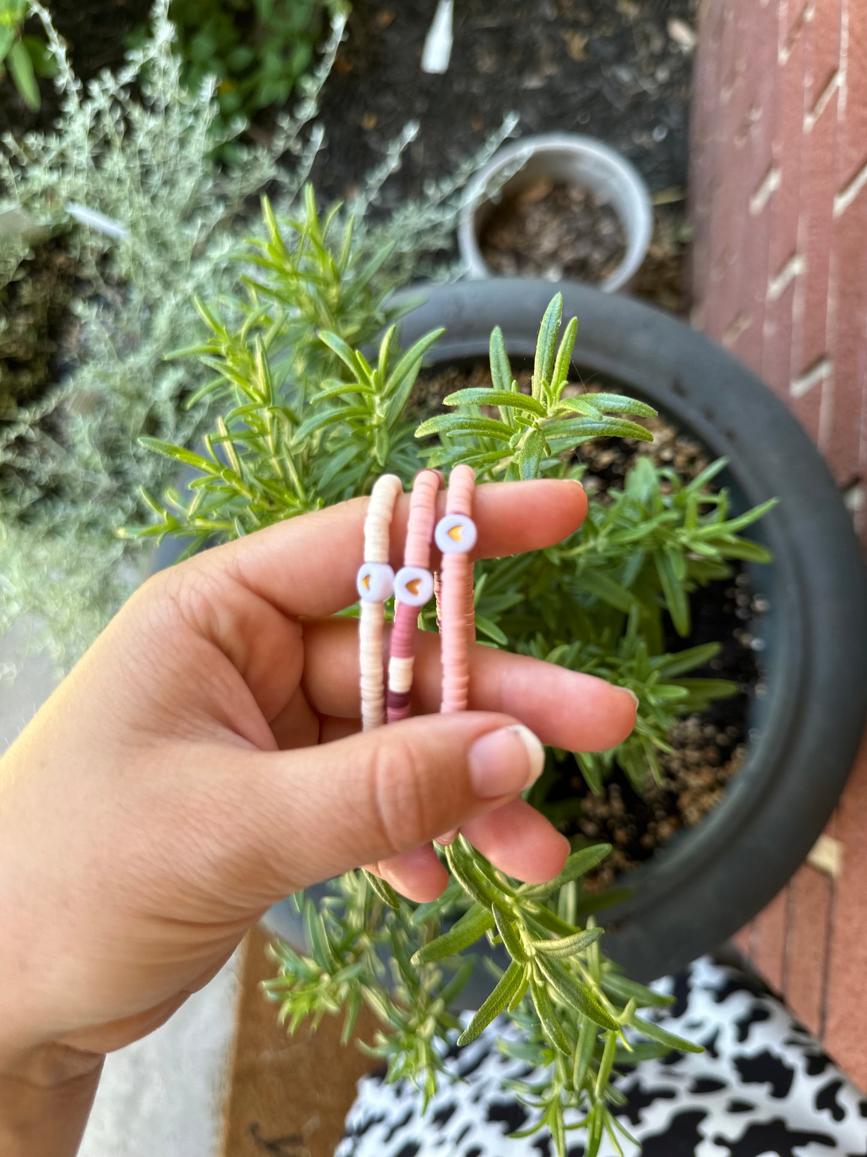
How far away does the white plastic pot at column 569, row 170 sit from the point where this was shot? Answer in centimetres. 71.7
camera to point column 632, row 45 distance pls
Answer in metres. 0.765
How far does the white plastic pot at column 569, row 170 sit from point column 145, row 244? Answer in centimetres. 28.0
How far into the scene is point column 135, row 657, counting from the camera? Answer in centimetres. 35.0
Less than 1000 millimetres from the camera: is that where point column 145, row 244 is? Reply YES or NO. YES
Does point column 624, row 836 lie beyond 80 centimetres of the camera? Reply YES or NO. NO
